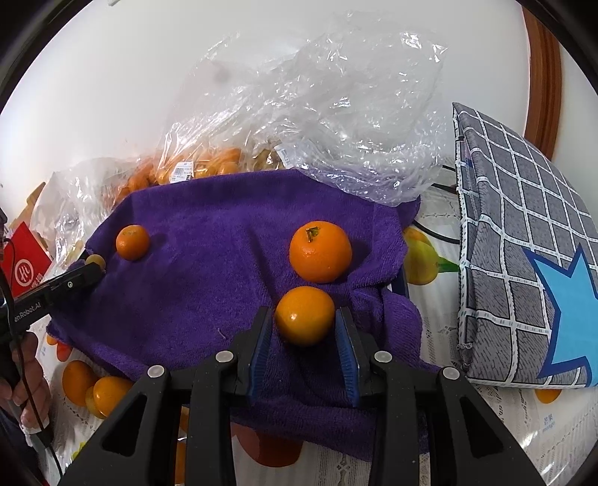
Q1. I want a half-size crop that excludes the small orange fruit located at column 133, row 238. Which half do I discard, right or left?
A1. left

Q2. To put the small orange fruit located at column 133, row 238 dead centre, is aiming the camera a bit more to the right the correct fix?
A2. no

